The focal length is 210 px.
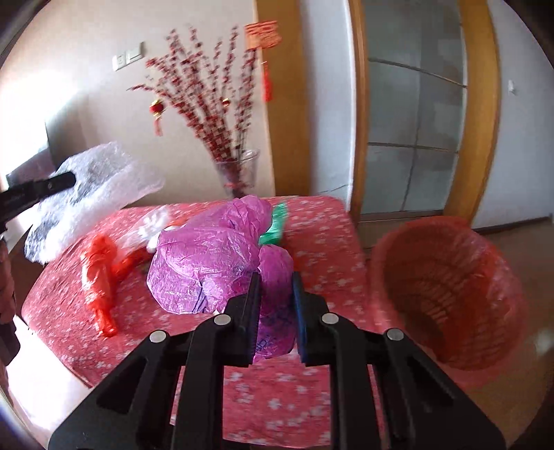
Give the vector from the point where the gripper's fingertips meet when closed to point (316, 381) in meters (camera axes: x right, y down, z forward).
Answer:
(0.035, 0.104, 0.023)

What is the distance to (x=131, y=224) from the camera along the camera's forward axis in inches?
15.55

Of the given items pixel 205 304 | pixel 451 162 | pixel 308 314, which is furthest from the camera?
pixel 451 162

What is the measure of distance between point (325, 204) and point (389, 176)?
42.97 inches

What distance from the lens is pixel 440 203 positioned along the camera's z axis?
1325 mm

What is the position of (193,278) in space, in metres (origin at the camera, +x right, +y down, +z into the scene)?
(-0.058, 0.037, 0.138)

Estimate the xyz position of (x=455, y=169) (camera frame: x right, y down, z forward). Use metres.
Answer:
(1.326, -0.416, 1.126)

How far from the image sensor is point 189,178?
93.3cm

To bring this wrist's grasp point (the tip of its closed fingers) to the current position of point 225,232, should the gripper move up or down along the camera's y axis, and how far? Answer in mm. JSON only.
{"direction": "up", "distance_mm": 31}

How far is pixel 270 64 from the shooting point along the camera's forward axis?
24.79 inches

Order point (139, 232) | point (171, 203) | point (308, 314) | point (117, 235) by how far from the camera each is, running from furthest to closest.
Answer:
point (171, 203) > point (117, 235) > point (139, 232) > point (308, 314)

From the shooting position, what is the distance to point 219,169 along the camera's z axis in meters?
0.563

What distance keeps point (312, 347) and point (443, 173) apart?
5.529 ft

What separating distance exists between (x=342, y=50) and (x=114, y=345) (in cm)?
102.7

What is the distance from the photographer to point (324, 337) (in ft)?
0.236

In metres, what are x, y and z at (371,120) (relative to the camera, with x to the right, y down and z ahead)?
(0.542, -0.599, 1.029)

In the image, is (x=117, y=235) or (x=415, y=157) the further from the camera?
(x=415, y=157)

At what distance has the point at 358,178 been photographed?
906mm

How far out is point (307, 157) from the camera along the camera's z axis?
85.4 centimetres

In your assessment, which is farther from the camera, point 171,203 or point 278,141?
point 171,203

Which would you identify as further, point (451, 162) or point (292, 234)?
point (451, 162)

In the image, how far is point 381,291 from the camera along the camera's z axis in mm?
207

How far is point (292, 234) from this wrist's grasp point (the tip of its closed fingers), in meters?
0.200

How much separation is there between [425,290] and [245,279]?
0.414m

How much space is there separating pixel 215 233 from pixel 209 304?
51mm

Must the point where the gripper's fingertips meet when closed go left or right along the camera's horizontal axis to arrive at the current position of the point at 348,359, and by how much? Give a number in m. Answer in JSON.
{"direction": "right", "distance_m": 0.022}

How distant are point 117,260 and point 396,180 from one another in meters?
1.479
